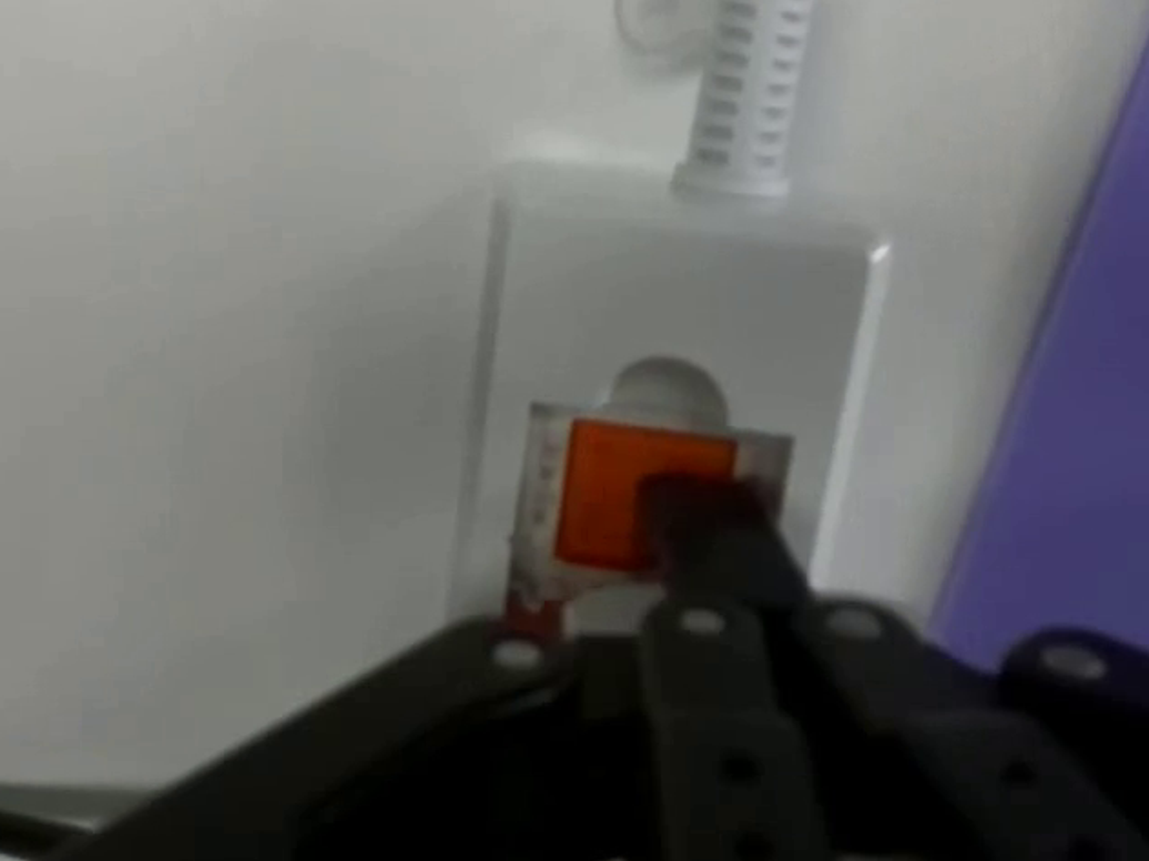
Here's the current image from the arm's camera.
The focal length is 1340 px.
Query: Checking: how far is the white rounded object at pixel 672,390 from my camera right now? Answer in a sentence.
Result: Its depth is about 0.163 metres.
